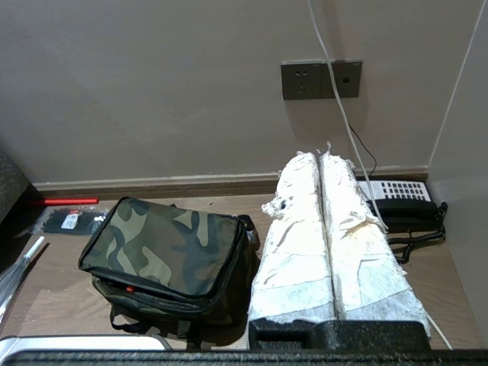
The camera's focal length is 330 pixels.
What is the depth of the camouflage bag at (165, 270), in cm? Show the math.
Physical size ≈ 24.0 cm
Edges: (156, 322), (177, 207)
Size in the image = sqrt((177 - 156)^2 + (322 - 207)^2) = 117 px
Depth = focal length * physical size / size in the image = 330 * 24.0 / 117 = 67.7 cm
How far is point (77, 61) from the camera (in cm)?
71.1
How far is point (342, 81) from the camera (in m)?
0.75
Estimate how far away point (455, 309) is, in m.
0.74
